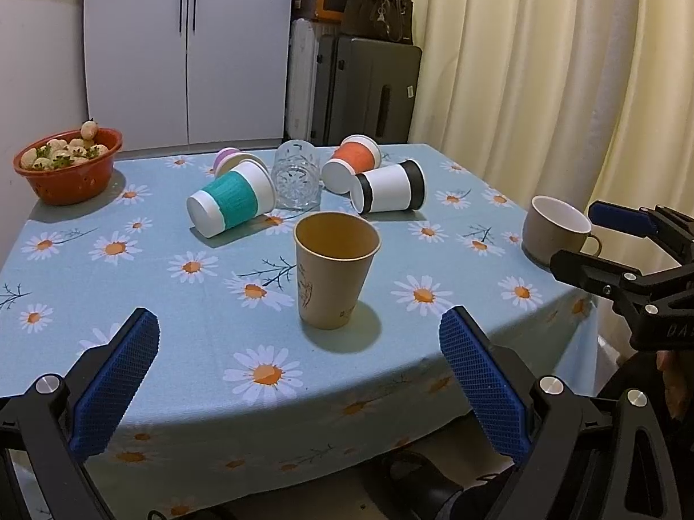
### If the picture loses rows of pixels from its top, does the tan paper cup located at <336, 269> outlast the orange-sleeved cup located at <352, 164>?
yes

### If the photo is trimmed a little at a time from the top, which of the orange-sleeved cup located at <352, 164> or the tan paper cup located at <336, 269> gets cut off first?
the orange-sleeved cup

### Would `dist(the tan paper cup located at <336, 269>) > dist(the teal-sleeved cup located at <232, 197>)` evaluate to true, with dist measured from the camera?
no

### Would a student be correct in claiming the camera is closer to the black-banded cup located at <389, 189> than to the tan paper cup located at <336, 269>?
no

### From the camera's perspective, is 'to the left of the black-banded cup located at <389, 189>' a wrong description of where the teal-sleeved cup located at <232, 197> is?
no

